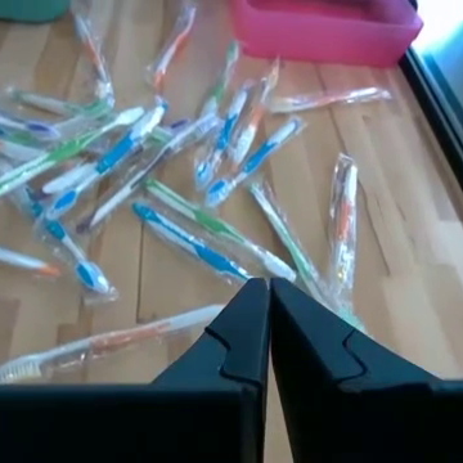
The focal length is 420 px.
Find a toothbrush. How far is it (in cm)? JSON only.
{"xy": [220, 229], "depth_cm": 37.8}
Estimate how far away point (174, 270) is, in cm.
35.5
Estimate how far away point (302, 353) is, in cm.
7.5
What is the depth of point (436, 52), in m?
2.457
